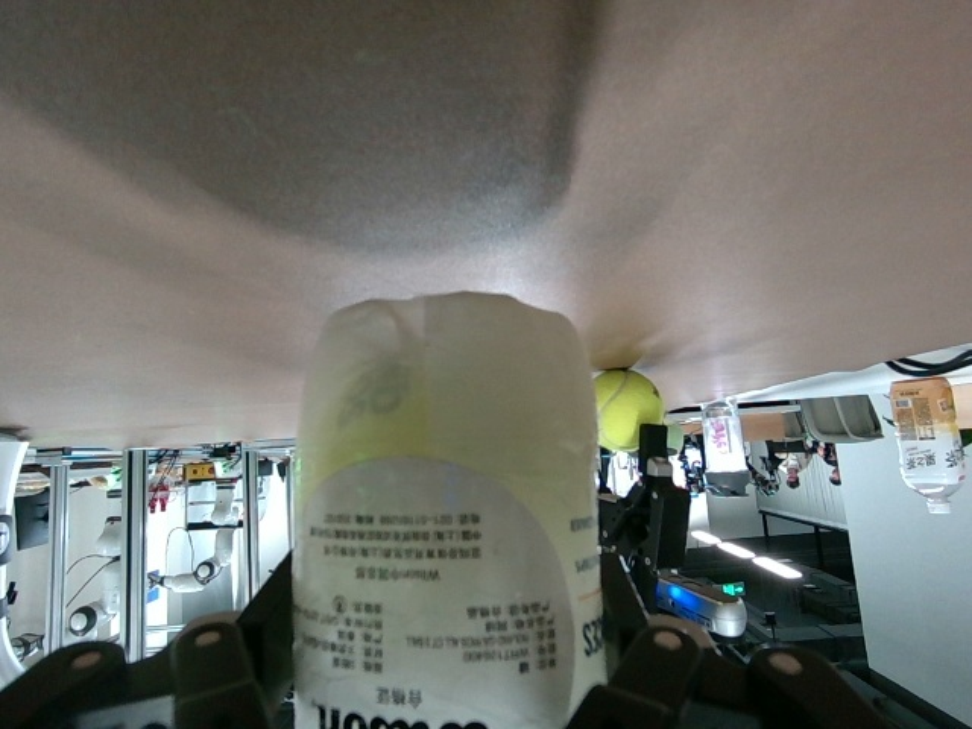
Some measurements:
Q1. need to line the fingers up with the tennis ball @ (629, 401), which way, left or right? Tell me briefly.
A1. The tennis ball @ (629, 401) is positioned to the gripper's right.

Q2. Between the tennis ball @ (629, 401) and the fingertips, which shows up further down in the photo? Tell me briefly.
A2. The fingertips are further down in the photo.

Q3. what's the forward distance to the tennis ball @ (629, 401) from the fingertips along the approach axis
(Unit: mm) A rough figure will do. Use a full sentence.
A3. The forward distance from the fingertips along the tool axis to the tennis ball @ (629, 401) is 294 millimeters.

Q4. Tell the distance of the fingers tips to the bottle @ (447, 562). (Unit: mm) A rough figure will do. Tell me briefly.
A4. Distance from the fingertips to the bottle @ (447, 562): 58 millimeters.

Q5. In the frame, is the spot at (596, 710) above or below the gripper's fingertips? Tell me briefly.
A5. The spot at (596, 710) appears below the gripper's fingertips in the frame.

